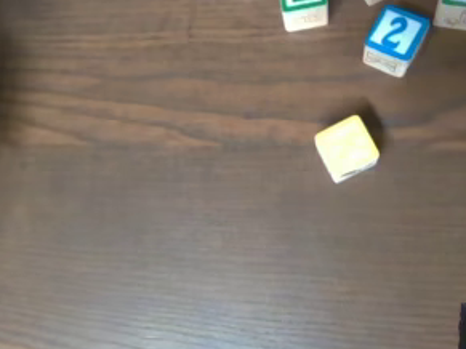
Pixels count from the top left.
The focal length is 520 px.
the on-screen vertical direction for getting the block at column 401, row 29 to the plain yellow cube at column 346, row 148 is down
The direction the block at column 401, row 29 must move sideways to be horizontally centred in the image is left.
